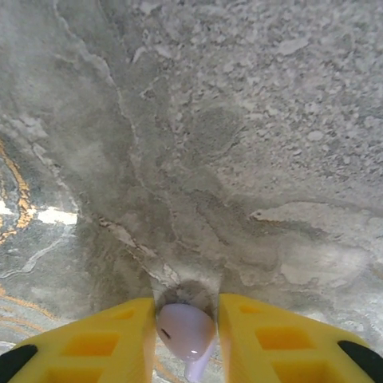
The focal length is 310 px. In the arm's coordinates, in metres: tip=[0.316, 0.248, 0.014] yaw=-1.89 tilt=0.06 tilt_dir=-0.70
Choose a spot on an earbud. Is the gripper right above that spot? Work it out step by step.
Earbud: pixel (186, 330)
Going straight down, the gripper lands at: (186, 309)
Offset right in the picture ≈ 0.000 m
Offset up in the picture ≈ 0.000 m
Picture right, in the arm's axes = (cos(yaw), sin(yaw)) = (cos(-1.89), sin(-1.89)) = (-0.314, -0.949)
Picture up, in the arm's axes = (-sin(yaw), cos(yaw)) = (0.949, -0.314)
Move = offset right × picture right + offset up × picture up = 0.000 × (-0.314, -0.949) + 0.000 × (0.949, -0.314) = (0.000, 0.000) m
Goal = tip + move = (0.316, 0.248) + (0.000, 0.000) = (0.316, 0.248) m
Distance to move = √(0.000² + 0.000²) = 0.000 m
Lined up (within 0.02 m)? 0.000 < 0.02, so yes
